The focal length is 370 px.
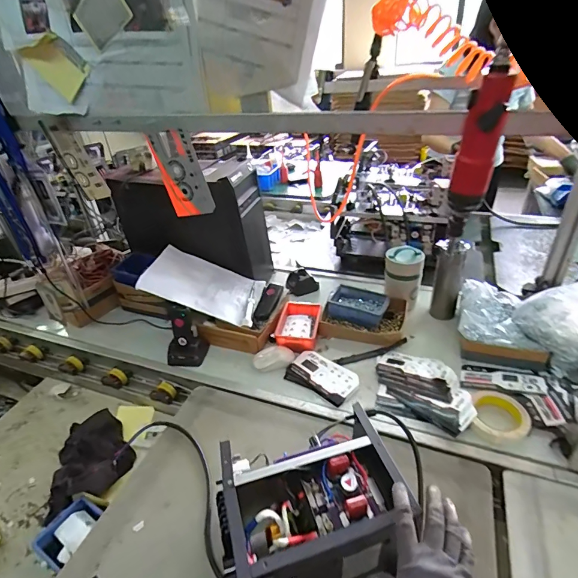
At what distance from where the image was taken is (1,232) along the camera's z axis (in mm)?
1531

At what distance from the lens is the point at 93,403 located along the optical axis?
90.7 centimetres

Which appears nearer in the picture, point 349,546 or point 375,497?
point 349,546

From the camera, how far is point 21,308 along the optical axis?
41.65 inches

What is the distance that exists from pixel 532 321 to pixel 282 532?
676 mm

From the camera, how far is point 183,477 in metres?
0.653

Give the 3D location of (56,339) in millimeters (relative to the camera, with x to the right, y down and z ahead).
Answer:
(-622, 134, 999)

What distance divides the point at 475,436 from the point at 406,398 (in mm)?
137

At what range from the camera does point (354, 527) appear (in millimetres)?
451

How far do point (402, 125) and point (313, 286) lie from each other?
0.687 m

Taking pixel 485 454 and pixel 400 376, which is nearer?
pixel 485 454

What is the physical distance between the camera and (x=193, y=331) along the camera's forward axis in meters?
0.899

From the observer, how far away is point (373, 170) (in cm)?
141.0

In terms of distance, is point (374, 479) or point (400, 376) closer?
point (374, 479)

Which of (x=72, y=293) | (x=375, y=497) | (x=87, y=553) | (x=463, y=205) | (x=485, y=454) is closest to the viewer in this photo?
(x=463, y=205)

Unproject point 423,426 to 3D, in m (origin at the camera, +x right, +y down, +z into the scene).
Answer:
(0.254, 0.260, 0.707)

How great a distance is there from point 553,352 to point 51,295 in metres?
1.136

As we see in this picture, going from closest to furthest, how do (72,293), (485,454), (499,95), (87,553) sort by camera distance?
(499,95) → (87,553) → (485,454) → (72,293)

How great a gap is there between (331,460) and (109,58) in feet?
2.122

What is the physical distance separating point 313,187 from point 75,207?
1055mm

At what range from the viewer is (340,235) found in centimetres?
126.8

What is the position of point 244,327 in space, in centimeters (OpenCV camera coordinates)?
(-11.0, 9.6, 92.9)

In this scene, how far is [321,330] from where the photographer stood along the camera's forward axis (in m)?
0.955
